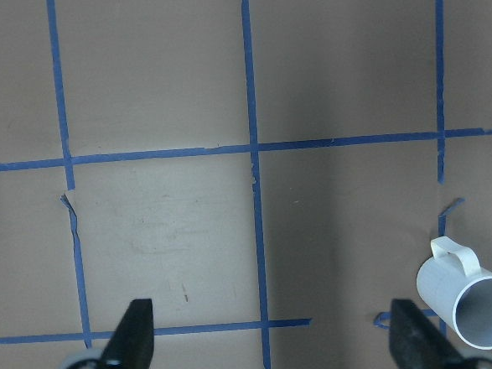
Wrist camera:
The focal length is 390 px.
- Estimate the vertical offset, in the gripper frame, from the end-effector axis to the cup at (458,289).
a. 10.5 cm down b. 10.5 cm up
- a.
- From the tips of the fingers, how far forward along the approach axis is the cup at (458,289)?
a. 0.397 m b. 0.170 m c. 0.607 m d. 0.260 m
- d.
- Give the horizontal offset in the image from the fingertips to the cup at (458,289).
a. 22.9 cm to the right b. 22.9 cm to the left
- a.
